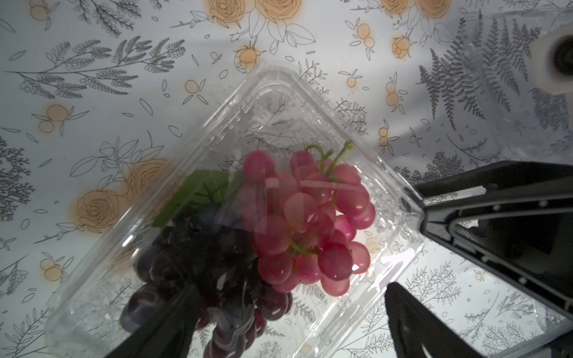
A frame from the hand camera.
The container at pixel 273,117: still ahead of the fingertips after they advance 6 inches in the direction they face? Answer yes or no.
no

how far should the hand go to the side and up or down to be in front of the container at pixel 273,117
left 0.5 inches, up 2.1 inches

